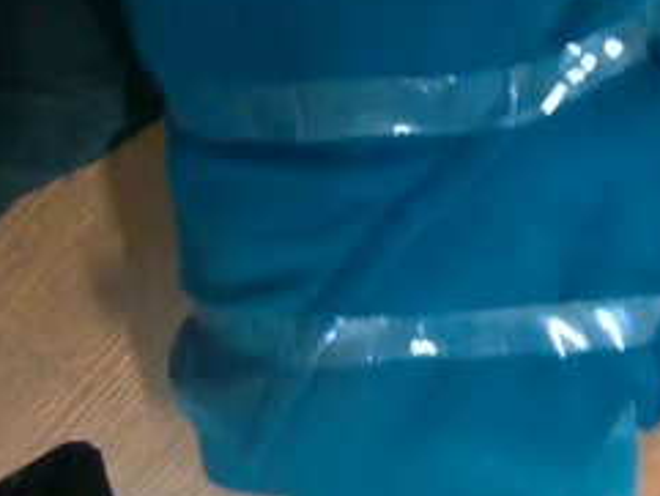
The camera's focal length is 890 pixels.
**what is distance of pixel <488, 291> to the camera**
About 195 millimetres from the camera.

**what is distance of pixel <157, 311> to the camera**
About 272 millimetres from the camera.

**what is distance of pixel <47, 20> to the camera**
About 207 millimetres from the camera.

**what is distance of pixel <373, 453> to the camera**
About 217 millimetres from the camera.

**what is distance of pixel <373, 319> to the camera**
About 200 millimetres from the camera.

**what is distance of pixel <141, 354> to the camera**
About 278 millimetres from the camera.

